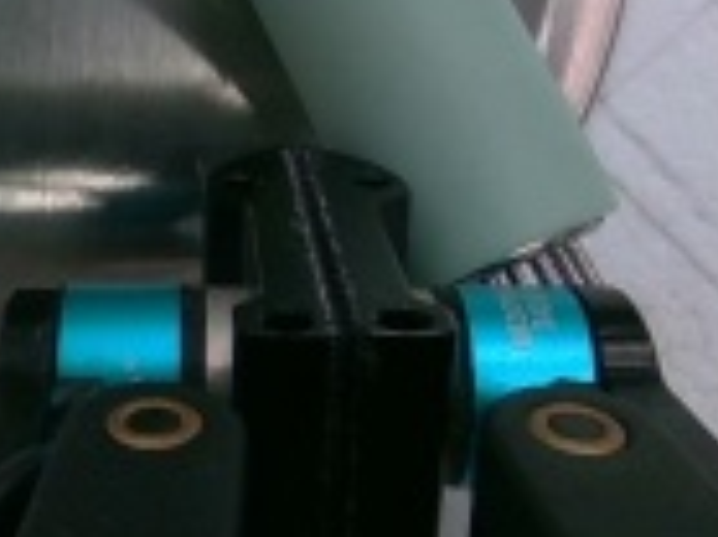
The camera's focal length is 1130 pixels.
is the point at (x=389, y=524) closer than 45 millimeters to the camera
Format: JSON

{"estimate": false}

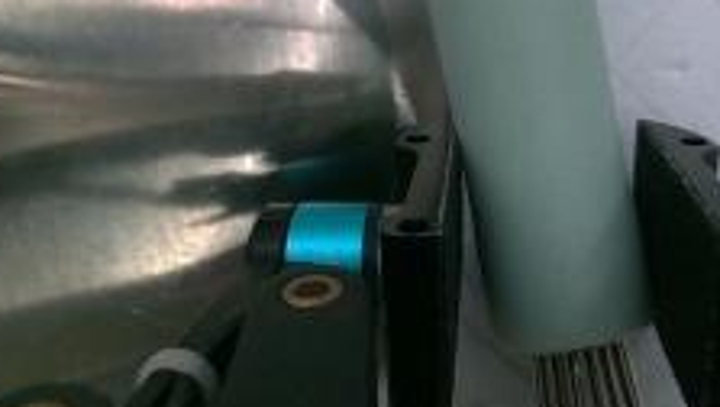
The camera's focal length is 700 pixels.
is the point at (x=208, y=344) closer than 30 millimeters to the camera
Format: JSON

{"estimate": false}

